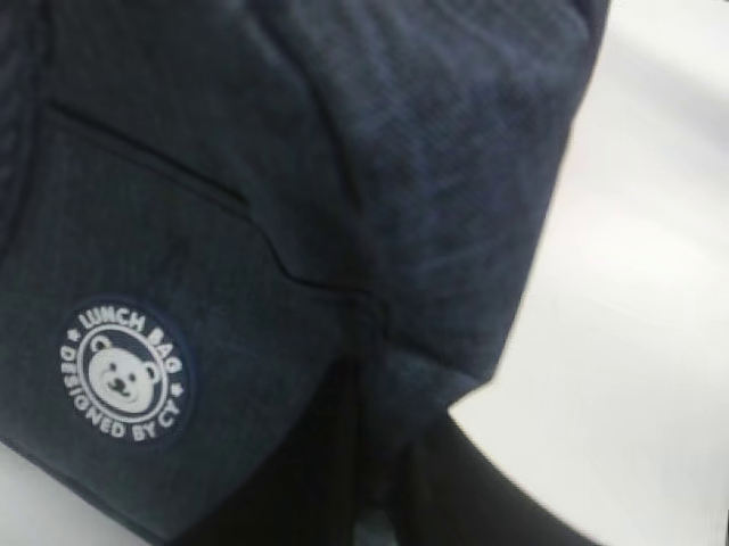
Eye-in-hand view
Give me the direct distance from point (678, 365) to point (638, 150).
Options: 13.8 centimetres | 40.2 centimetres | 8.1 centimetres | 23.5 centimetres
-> 13.8 centimetres
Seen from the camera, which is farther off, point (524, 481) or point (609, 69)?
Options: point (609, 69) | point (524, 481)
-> point (609, 69)
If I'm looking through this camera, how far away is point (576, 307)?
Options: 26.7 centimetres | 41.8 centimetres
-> 26.7 centimetres
